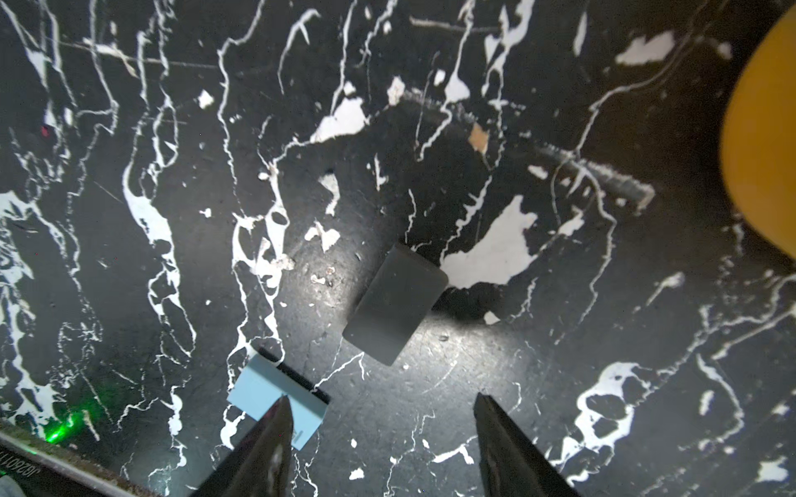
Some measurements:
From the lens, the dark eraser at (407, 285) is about 11cm away.
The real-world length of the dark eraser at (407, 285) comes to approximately 5cm.
